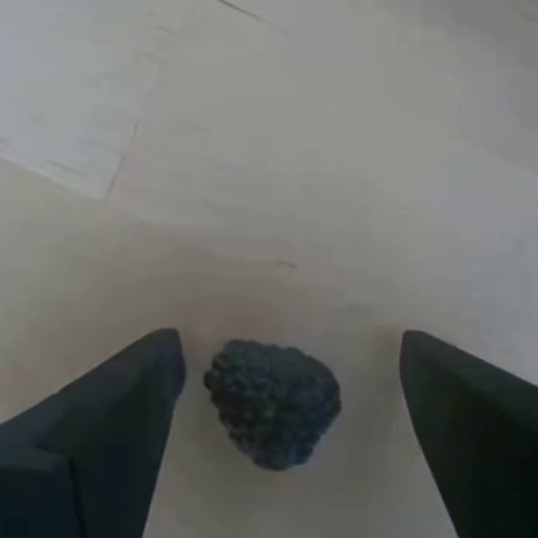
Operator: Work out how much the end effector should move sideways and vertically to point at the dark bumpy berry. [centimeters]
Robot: left: 0.6 centimetres, then down: 0.4 centimetres
